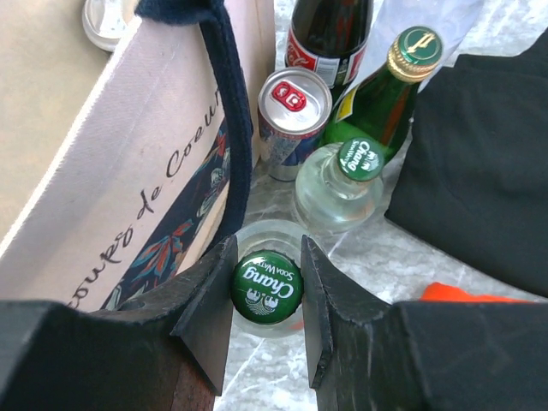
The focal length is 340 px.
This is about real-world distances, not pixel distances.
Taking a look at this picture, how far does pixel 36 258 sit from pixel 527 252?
39.3 centimetres

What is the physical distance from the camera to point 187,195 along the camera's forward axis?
201 millimetres

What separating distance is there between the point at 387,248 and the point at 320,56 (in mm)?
208

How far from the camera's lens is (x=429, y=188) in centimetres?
33.6

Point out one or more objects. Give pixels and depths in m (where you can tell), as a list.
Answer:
- green bottle (390,86): 0.214 m
- red-topped can (294,120): 0.233 m
- clear glass bottle (266,287)
- cola bottle (325,34): 0.214 m

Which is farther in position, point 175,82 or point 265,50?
point 265,50

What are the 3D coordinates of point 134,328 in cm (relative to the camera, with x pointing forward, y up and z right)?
(5.2, -1.9, -2.3)

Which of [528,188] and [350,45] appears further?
[528,188]

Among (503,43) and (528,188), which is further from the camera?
(503,43)

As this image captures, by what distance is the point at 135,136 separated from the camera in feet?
0.398

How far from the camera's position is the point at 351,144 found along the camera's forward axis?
192 millimetres

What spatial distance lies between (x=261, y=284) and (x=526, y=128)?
0.360 meters

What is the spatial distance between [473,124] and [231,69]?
1.008 ft

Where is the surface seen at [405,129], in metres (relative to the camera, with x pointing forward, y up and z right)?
(0.259, 0.057, 0.096)

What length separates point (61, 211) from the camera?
10.2 cm

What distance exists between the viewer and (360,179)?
0.188 meters

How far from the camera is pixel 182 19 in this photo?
10.9 centimetres

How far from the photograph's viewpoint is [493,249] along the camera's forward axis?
330mm
